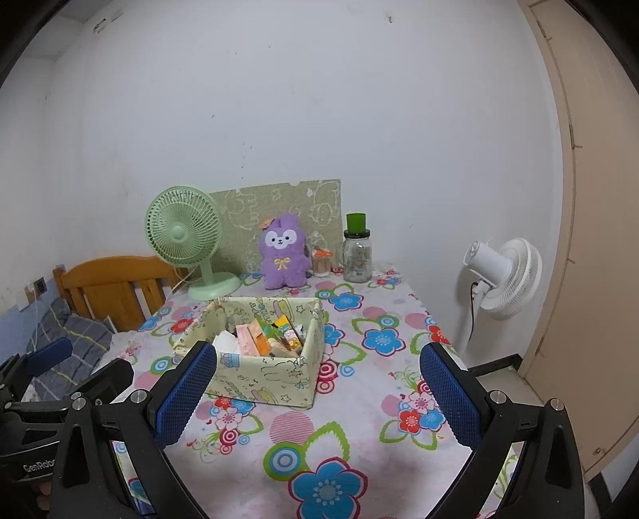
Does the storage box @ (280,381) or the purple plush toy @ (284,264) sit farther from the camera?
purple plush toy
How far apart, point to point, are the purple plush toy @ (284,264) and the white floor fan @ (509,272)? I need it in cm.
69.2
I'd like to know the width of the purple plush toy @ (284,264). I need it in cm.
12.3
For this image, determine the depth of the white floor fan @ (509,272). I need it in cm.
60.0
